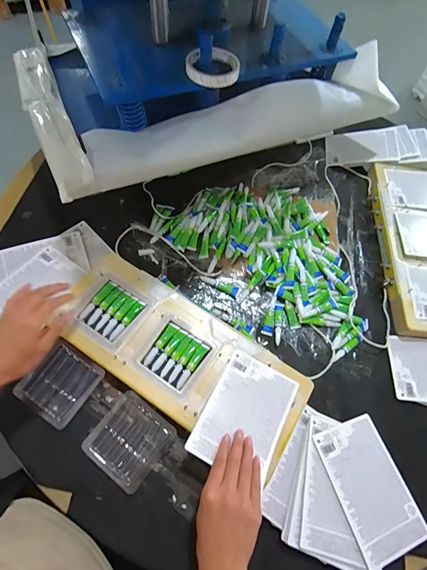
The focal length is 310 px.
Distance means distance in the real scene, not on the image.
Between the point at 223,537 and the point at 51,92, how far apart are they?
29.25 inches

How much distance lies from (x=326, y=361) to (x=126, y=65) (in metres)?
0.579

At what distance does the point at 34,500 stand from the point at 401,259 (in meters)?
0.743

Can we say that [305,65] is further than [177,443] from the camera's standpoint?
Yes

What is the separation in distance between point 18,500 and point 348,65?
92.0cm

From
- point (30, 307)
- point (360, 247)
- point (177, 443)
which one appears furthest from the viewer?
point (360, 247)

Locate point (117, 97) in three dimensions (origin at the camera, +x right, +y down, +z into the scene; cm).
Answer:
(-15.5, -30.3, 49.6)

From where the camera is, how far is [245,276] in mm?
602

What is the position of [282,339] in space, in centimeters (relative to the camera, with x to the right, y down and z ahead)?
(12.7, 9.9, 56.1)

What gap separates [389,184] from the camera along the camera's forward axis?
2.323 feet

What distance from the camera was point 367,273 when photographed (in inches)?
25.24

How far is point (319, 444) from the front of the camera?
18.51 inches

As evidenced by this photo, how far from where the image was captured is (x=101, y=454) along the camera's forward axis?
453 millimetres

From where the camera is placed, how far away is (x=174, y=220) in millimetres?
647

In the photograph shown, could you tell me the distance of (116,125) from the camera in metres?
0.532

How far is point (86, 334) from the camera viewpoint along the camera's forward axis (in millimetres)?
503

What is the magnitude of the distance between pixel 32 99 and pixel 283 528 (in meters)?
0.822

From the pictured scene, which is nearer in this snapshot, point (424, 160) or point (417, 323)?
point (417, 323)

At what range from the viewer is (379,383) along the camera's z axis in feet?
1.780

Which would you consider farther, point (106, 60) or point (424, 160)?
point (424, 160)

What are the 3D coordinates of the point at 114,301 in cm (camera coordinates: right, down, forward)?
(-17.1, 2.8, 53.3)

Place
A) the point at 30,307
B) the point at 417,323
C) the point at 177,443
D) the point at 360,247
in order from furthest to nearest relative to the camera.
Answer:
the point at 360,247 → the point at 417,323 → the point at 177,443 → the point at 30,307

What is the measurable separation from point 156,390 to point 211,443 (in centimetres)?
11.5
